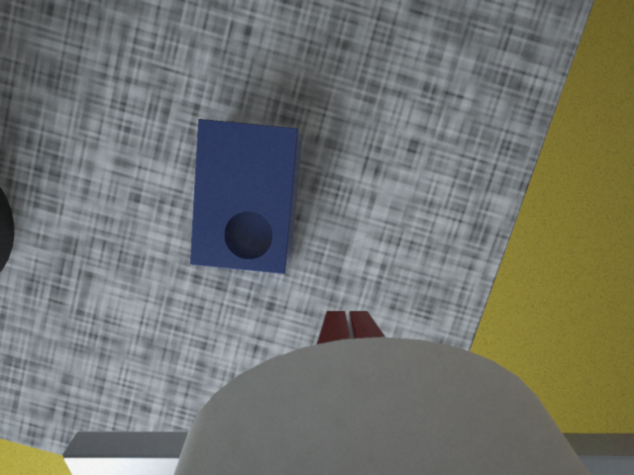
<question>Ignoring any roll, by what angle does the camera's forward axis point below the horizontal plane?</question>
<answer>84 degrees</answer>
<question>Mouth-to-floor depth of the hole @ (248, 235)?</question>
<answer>0.4 inches</answer>
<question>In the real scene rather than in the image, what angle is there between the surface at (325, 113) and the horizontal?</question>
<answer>0 degrees</answer>
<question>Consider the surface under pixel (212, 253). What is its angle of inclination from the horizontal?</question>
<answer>0 degrees</answer>
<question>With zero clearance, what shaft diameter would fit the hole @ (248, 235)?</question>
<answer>1.0 inches</answer>
